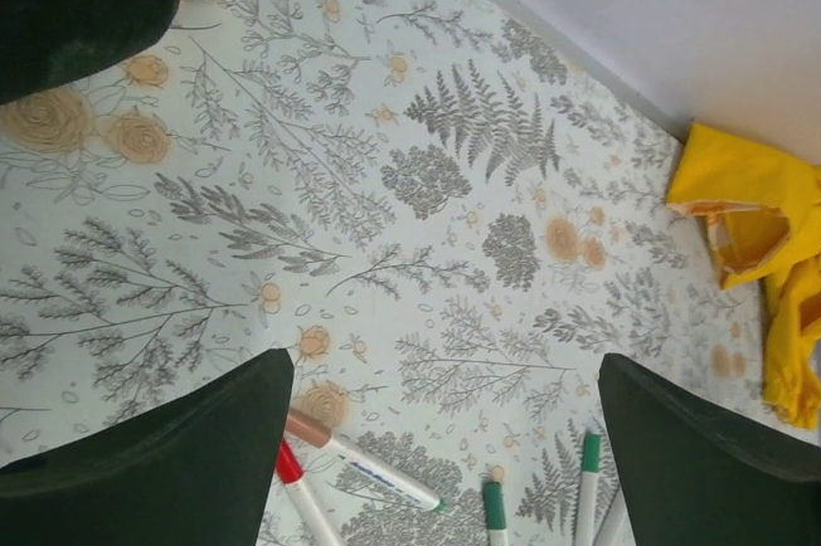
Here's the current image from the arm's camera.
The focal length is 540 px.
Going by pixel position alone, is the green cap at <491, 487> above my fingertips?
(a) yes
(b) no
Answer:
b
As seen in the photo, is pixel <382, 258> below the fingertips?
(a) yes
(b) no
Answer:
b
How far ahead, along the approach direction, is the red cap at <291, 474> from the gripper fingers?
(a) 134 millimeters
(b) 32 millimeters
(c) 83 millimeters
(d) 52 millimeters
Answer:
b
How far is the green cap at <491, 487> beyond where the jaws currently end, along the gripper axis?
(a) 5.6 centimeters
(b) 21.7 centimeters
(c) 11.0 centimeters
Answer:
a
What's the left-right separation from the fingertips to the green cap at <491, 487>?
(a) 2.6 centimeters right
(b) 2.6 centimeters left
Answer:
a
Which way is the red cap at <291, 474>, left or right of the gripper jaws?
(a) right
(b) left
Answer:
b
